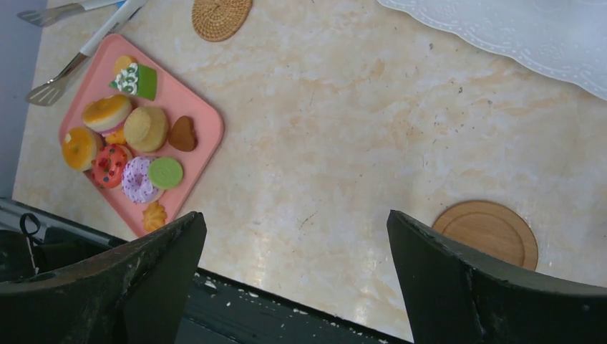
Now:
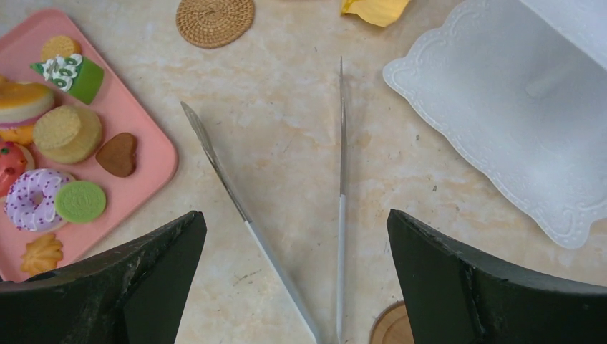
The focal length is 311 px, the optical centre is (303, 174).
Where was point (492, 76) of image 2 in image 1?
out of view
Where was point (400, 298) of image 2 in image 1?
[449, 203]
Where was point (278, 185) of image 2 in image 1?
[312, 136]
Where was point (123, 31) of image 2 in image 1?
[160, 53]
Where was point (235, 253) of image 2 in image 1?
[294, 202]
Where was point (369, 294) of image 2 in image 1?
[418, 207]
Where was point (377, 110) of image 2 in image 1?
[384, 34]
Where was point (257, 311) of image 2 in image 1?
[323, 245]
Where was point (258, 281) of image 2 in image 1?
[318, 220]
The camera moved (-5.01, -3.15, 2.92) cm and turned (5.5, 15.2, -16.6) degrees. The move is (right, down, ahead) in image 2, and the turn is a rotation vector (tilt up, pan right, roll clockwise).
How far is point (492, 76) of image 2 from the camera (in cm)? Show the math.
Match in image 1: out of view, so can't triangulate
Estimated depth ≈ 33.3 cm
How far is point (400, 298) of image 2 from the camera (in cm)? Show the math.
Match in image 1: (449, 203)
Lens distortion: small
Corrected for the turn = (449, 203) rotated by (-5.5, -15.2, 16.6) degrees = (343, 257)
Shift in x = 343 - 400 = -57 px
Pixels from centre = 343 - 303 = 40 px
Depth = (focal length * move right - pixels from centre * move ahead) / shift = (311 * (-5.01) - 40 * 2.92) / (-57) = (-1558.11 - 116.8) / (-57) = -1674.91 / (-57) = 29.4 cm
